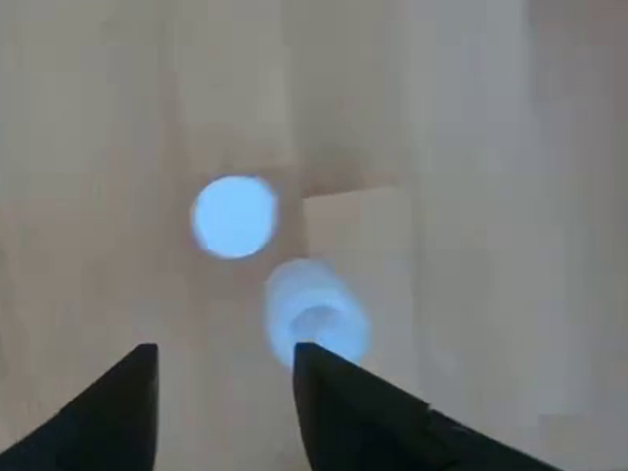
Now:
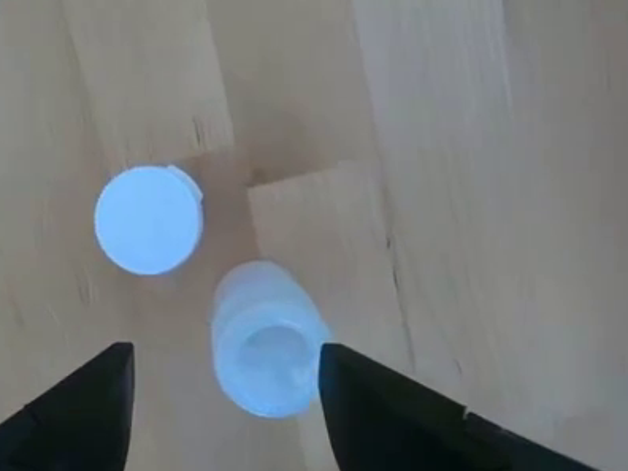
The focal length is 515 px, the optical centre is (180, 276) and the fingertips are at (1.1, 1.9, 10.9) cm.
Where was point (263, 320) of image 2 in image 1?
[311, 301]
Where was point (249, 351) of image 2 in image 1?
[299, 325]
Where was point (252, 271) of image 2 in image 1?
[299, 267]
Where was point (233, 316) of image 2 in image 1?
[285, 298]
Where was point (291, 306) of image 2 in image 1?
[334, 293]
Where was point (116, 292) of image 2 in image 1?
[190, 273]
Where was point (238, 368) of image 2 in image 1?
[290, 336]
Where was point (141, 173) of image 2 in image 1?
[234, 181]
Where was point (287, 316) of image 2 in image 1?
[332, 299]
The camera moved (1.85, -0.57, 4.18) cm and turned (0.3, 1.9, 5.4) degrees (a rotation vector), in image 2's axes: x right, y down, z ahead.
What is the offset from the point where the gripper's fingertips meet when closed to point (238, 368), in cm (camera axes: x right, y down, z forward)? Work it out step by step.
Match in image 1: (290, 336)
Lens distortion: small
Corrected for the turn = (290, 336) rotated by (-0.3, -1.9, -5.4) degrees = (278, 329)
Parallax in x = 278 - 238 = 40 px
Pixels from centre = 278 - 180 = 98 px
Depth = (focal length × move right - pixels from centre × move ahead) / parallax = (515 × 1.85 - 98 × 4.18) / 40 = (952.75 - 409.64) / 40 = 543.11 / 40 = 13.6 cm
Right of the camera = (x - centre x) × depth / focal length = (238 - 180) × 13.6 / 515 = 1.5 cm
Down from the camera = (y - centre y) × depth / focal length = (368 - 276) × 13.6 / 515 = 2.4 cm
Offset = (right, down, depth) - fingertips = (1.5, 2.4, 13.6) - (1.1, 1.9, 10.9) = (0.4, 0.5, 2.7) cm
Between the fingers? no
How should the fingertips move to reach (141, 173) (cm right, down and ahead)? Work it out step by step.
Match in image 1: (234, 181)
Lens distortion: small
Corrected for the turn = (234, 181) rotated by (-0.3, -1.9, -5.4) degrees = (208, 180)
Parallax in x = 208 - 141 = 67 px
Pixels from centre = 208 - 180 = 28 px
Depth = (focal length × move right - pixels from centre × move ahead) / parallax = (515 × 1.85 - 28 × 4.18) / 67 = (952.75 - 117.04) / 67 = 835.71 / 67 = 12.5 cm
Right of the camera = (x - centre x) × depth / focal length = (141 - 180) × 12.5 / 515 = -0.9 cm
Down from the camera = (y - centre y) × depth / focal length = (173 - 276) × 12.5 / 515 = -2.5 cm
Offset = (right, down, depth) - fingertips = (-0.9, -2.5, 12.5) - (1.1, 1.9, 10.9) = (-2.0, -4.4, 1.6) cm
Between the fingers? no
